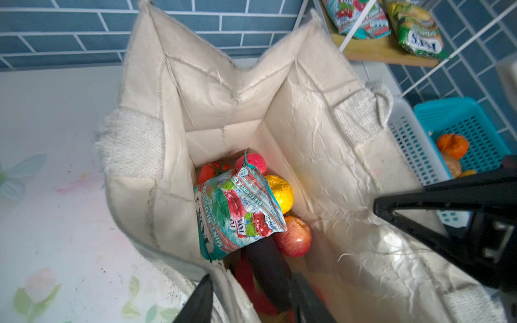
<question>If the gripper wants to steer clear of the red apple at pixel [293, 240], which way should it move laterally?</question>
<answer>left</answer>
<question>What's the sideways direction that gets the gripper clear of the packet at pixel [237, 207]?</question>
<answer>right</answer>
